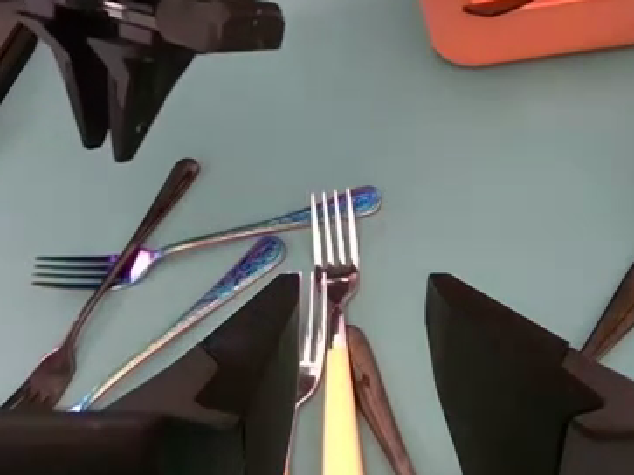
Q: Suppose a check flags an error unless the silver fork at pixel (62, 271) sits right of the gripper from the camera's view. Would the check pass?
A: no
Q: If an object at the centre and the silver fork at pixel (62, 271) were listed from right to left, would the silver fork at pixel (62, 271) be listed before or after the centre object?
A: after
